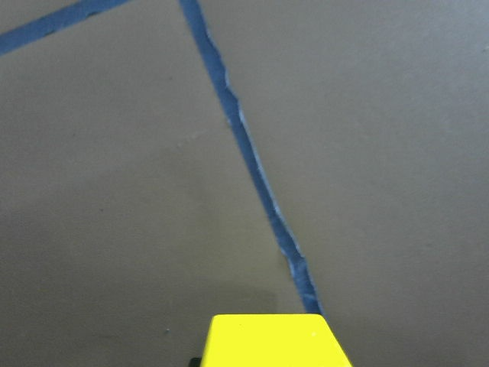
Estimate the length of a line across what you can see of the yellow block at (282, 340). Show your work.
Physical size ≈ 5.1 cm
Endpoints: (207, 340), (336, 340)
Size in pixels = 336 − 207 = 129 px
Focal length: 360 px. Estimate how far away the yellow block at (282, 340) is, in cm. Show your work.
Distance from the camera = focal length × physical size / size in pixels = 360 × 5.1 / 129 = 14.2 cm
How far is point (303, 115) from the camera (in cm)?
18.5
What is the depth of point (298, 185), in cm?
18.5
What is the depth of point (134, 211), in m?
0.183
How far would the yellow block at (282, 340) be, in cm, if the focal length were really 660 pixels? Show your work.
Distance from the camera = focal length × physical size / size in pixels = 660 × 5.1 / 129 = 26.1 cm
